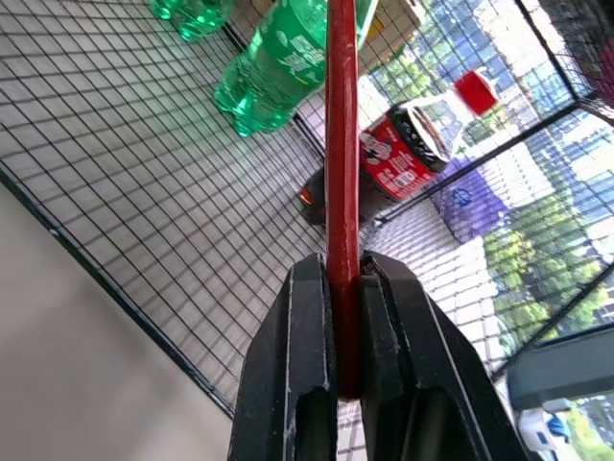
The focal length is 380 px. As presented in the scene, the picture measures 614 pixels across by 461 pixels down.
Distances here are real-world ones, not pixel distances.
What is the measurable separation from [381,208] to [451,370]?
0.236 m

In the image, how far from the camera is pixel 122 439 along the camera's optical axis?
0.453 ft

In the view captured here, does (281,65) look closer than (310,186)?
Yes

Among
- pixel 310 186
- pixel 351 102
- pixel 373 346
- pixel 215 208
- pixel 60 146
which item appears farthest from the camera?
pixel 310 186

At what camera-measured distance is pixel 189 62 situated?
0.295 meters

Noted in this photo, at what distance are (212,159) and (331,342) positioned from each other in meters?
0.217

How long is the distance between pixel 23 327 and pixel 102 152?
98 mm

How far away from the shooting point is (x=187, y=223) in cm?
21.6

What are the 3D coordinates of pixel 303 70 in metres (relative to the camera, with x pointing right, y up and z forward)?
(0.000, 0.104, 0.248)

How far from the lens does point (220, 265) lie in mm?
219

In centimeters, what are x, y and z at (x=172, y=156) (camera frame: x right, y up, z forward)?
(-8.0, 4.5, 23.2)

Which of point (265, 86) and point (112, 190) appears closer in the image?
point (112, 190)

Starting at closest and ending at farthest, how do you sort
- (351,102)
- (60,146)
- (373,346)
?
(373,346), (351,102), (60,146)

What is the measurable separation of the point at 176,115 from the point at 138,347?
158 mm

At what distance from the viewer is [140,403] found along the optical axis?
14.9 cm

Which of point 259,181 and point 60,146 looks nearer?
point 60,146

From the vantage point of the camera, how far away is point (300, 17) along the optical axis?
0.228 m

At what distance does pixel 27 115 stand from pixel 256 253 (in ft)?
0.459

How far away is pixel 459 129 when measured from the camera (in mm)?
259

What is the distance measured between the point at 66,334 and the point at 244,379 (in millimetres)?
113

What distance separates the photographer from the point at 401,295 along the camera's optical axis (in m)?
0.074

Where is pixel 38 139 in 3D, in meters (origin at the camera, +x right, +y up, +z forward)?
(-0.121, 0.041, 0.172)

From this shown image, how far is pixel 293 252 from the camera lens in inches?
10.95
